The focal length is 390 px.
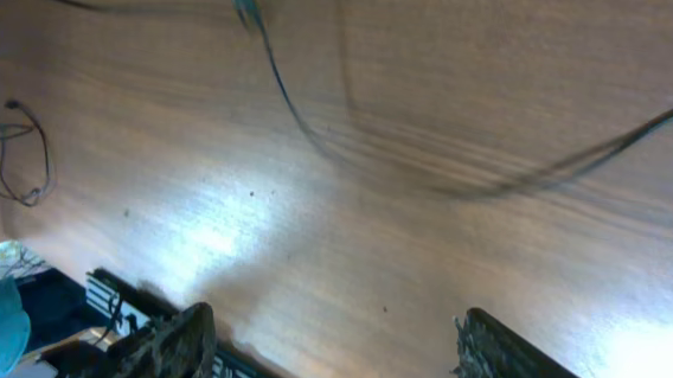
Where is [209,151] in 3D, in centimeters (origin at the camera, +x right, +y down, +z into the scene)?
(-15.7, -4.7, 47.4)

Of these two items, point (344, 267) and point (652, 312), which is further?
point (344, 267)

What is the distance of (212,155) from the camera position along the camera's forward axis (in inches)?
18.60

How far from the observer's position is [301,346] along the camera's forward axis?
1.535 feet

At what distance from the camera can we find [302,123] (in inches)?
15.67

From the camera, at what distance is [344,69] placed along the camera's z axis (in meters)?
0.361

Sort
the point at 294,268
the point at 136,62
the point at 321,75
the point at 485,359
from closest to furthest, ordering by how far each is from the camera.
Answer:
the point at 485,359 < the point at 321,75 < the point at 294,268 < the point at 136,62

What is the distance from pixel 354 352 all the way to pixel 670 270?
0.296 meters

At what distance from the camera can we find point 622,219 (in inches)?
10.89

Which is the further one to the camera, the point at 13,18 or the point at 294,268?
the point at 13,18

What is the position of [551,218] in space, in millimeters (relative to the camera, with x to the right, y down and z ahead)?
(170, 23, 300)

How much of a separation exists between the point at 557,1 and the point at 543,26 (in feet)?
0.059

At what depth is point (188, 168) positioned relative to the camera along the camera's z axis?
1.635 ft

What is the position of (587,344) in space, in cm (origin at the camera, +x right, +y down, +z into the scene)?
(20.2, 12.5, 30.7)

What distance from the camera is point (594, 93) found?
0.882ft

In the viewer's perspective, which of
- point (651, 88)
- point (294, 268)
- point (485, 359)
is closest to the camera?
point (485, 359)

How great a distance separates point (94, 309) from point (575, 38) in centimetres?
80.4

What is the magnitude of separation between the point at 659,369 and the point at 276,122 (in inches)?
15.42

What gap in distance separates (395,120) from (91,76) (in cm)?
47.6

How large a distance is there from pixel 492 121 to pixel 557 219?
0.093 m

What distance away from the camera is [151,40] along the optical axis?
19.08 inches

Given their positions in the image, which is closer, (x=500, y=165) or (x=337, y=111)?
(x=500, y=165)

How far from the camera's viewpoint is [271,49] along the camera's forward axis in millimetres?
397
